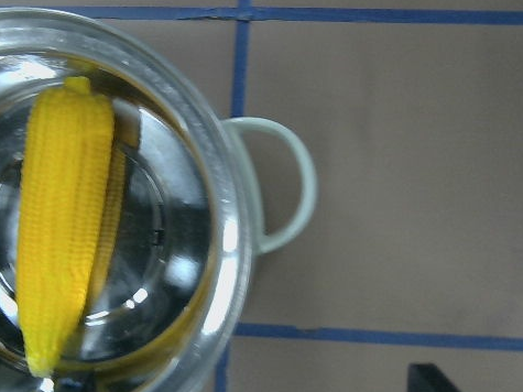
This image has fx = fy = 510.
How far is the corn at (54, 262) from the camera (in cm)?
31.5
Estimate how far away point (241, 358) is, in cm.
38.6
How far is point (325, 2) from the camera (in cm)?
37.5
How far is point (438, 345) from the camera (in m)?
0.374
